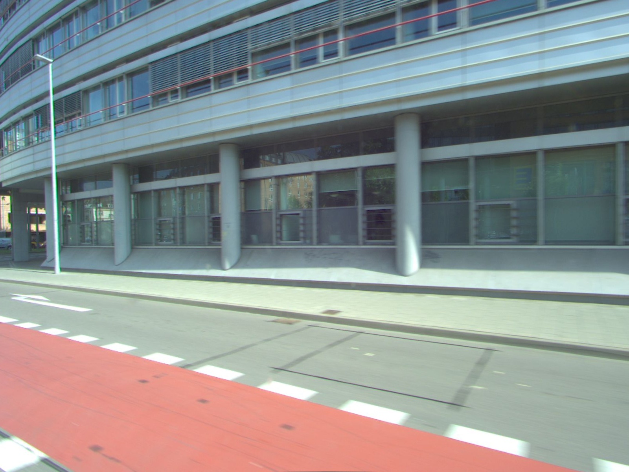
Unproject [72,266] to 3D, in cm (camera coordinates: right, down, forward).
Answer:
(-1080, 133, 1760)

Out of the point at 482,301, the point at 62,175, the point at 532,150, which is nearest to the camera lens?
the point at 482,301

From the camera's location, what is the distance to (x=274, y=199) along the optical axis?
40.8ft

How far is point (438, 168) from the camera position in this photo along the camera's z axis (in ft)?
33.7

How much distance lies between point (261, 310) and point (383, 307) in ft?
8.46

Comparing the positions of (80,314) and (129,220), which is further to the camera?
(129,220)

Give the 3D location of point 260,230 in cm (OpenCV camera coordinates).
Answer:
(-180, -17, 1299)

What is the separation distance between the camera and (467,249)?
9497 mm

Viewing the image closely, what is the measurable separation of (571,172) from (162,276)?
12950mm

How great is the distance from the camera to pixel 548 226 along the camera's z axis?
29.1 ft

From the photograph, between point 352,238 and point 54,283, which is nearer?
point 352,238

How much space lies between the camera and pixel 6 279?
1520 centimetres

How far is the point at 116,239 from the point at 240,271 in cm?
673

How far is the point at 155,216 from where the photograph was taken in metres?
15.7

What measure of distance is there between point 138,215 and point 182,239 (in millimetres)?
3245

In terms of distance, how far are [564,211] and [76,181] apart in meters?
20.6

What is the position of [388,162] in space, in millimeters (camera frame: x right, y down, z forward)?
(2013, -1914, 10478)

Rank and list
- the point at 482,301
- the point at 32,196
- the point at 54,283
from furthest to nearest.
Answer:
the point at 32,196 → the point at 54,283 → the point at 482,301

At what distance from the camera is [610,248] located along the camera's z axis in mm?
8099

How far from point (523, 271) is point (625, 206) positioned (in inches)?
97.5

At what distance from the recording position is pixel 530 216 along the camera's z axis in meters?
9.00

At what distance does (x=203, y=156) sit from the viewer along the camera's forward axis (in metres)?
14.3
